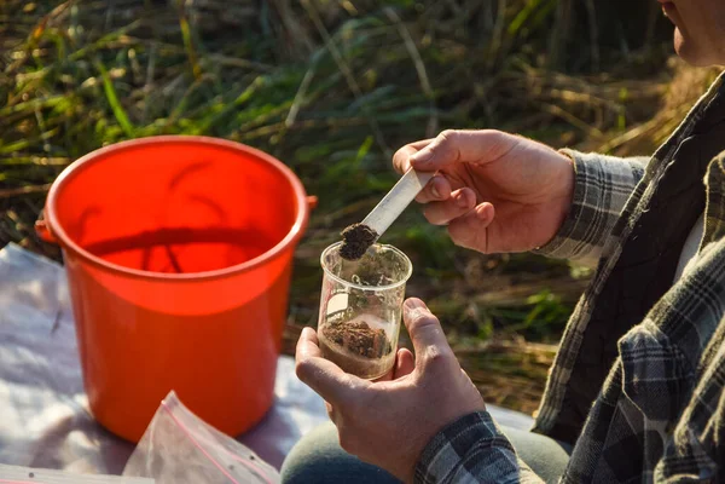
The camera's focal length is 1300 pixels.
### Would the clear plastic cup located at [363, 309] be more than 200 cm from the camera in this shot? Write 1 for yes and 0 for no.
0

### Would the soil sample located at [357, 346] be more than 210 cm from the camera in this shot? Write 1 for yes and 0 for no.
0

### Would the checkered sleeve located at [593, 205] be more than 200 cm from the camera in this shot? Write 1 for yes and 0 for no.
0

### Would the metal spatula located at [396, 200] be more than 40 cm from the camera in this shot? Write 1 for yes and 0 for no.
1

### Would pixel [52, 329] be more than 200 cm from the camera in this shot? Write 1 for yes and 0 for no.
0

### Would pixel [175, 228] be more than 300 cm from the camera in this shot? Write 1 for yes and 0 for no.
0

